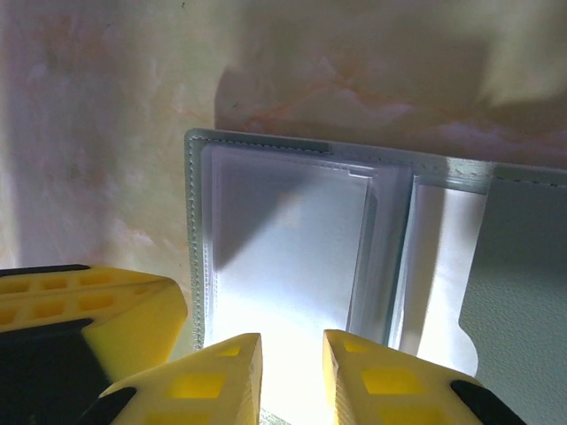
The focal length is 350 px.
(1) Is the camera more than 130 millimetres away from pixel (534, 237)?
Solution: no
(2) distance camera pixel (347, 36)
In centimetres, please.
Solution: Depth: 9.5 centimetres.
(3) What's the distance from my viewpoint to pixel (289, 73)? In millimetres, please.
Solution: 108 millimetres.
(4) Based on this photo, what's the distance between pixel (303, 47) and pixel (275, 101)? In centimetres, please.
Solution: I get 1.9 centimetres.
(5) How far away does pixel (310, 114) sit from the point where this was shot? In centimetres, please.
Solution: Looks like 10.7 centimetres.
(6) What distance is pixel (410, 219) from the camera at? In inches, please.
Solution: Somewhere near 3.5 inches.
